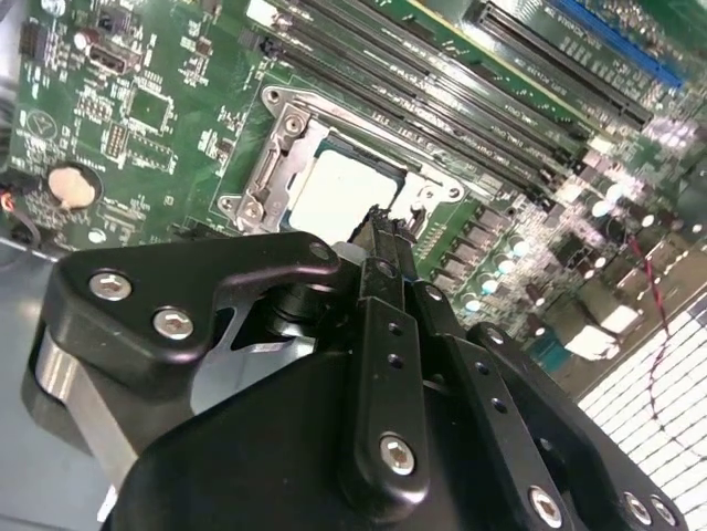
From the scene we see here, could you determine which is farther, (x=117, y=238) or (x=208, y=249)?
(x=117, y=238)

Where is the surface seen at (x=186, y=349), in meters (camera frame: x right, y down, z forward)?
(-0.025, 0.013, 0.067)

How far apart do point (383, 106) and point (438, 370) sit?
0.13m

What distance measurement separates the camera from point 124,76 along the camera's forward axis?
0.18 m

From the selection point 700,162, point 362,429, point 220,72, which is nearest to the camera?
point 362,429

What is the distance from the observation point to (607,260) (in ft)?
0.76

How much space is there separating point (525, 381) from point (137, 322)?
0.08 m

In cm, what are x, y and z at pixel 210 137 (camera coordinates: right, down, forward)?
(-6.3, -5.6, 19.4)

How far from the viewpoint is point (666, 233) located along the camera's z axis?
21.7 centimetres

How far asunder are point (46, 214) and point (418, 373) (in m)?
0.21

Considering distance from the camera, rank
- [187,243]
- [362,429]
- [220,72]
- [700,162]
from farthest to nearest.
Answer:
[700,162]
[220,72]
[187,243]
[362,429]

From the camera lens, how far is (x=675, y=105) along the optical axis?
192mm

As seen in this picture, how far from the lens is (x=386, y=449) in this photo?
0.06 meters

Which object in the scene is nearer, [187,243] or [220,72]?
[187,243]

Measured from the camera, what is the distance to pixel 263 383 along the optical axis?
0.07 meters

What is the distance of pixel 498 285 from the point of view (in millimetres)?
241

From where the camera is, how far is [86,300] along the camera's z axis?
65 mm

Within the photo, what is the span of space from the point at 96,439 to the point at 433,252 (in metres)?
0.18

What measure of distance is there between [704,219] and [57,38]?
297 mm

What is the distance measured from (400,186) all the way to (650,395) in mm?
149

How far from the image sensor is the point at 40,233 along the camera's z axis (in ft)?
0.66

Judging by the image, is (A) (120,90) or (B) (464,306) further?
(B) (464,306)

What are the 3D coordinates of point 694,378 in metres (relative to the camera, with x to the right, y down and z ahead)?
(0.151, 0.051, 0.190)
